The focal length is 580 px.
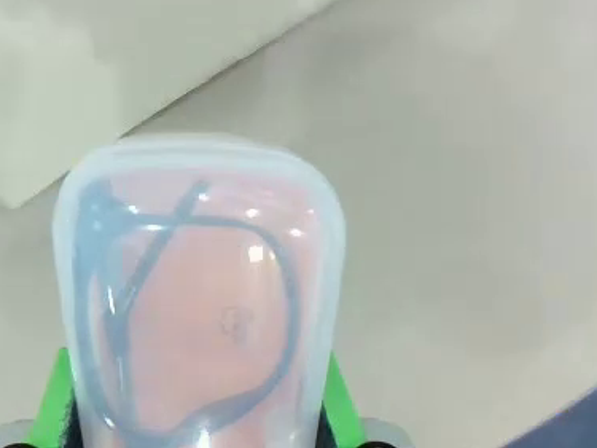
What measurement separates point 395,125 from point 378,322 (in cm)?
11.8

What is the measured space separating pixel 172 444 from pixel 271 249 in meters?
0.05

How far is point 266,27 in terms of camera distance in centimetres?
22.5

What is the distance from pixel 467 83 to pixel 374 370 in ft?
0.59

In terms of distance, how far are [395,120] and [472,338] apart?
156 millimetres

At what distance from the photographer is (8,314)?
291 mm

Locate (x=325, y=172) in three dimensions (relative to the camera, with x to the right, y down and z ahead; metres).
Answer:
(0.014, -0.025, 0.287)

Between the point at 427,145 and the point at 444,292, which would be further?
the point at 444,292

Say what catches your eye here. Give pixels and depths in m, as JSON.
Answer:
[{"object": "case", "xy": [198, 316], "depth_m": 0.119}]

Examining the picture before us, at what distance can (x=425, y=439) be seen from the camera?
388mm

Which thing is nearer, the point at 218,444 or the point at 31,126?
the point at 218,444

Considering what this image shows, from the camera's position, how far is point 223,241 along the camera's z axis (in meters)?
0.12

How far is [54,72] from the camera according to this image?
195 millimetres

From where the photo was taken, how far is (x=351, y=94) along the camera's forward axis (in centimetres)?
27.2

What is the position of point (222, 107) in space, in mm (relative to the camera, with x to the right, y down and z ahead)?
(-35, -54, 264)

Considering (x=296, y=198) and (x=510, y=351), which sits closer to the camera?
(x=296, y=198)

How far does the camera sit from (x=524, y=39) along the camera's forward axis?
0.27 m

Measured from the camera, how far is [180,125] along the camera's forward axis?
26.4cm
